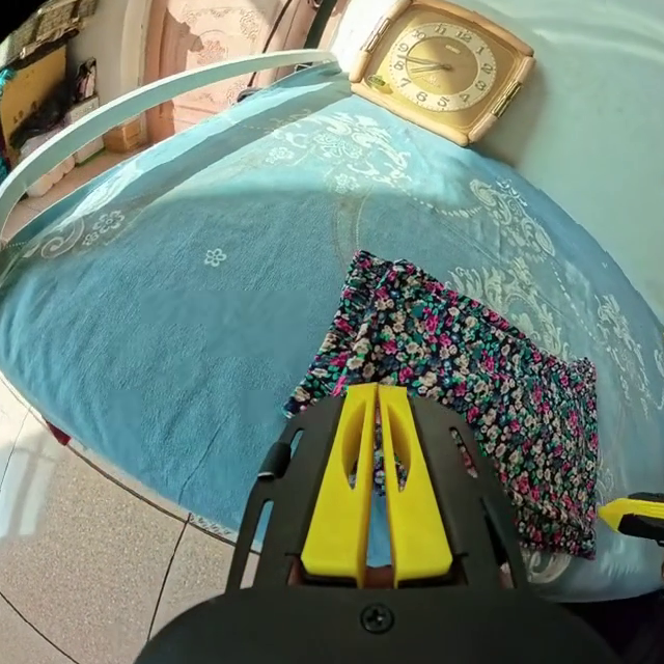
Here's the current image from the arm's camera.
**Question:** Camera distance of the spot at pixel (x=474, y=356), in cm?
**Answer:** 28.6cm

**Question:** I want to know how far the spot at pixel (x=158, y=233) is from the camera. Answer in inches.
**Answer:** 12.4in

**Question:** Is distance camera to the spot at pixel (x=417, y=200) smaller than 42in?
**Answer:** yes

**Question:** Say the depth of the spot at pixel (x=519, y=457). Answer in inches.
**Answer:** 9.4in

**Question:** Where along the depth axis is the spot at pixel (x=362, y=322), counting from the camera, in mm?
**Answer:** 271mm

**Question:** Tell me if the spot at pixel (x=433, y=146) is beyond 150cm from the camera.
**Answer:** no

